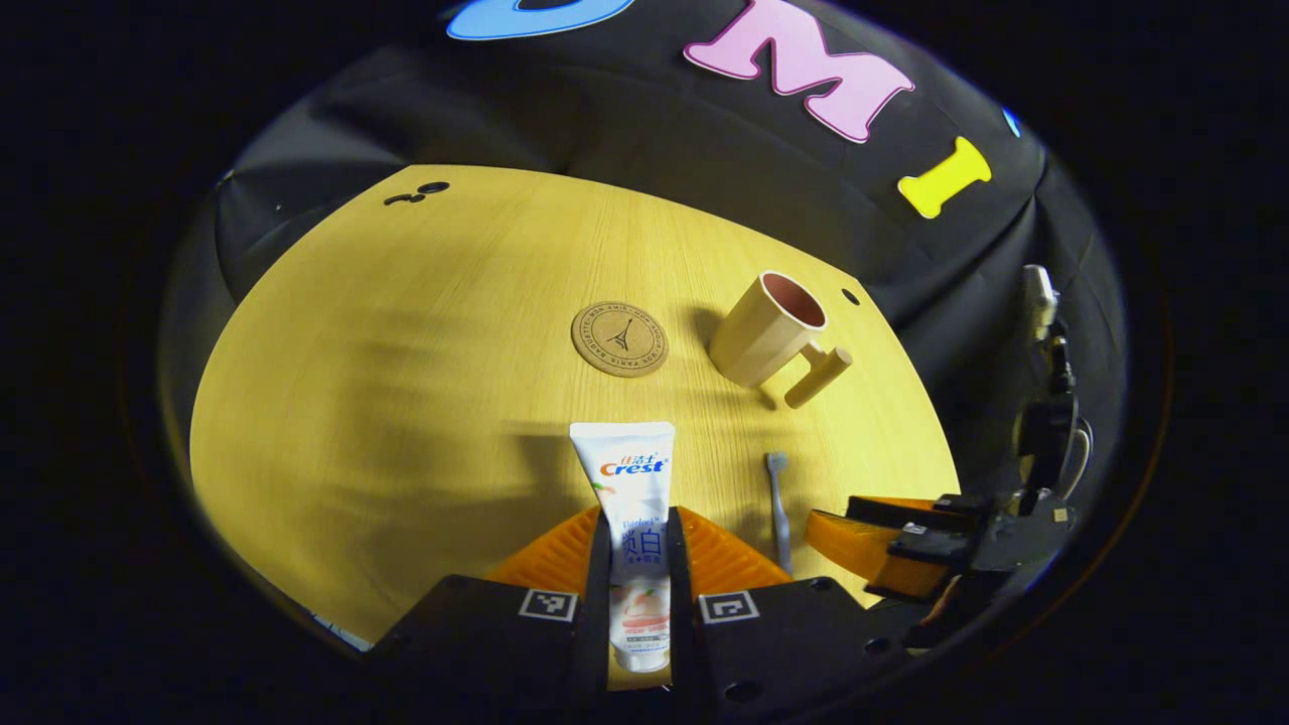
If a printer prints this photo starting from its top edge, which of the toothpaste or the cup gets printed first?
The cup.
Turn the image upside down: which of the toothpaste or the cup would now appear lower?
The cup.
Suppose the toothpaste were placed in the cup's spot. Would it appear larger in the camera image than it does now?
No.
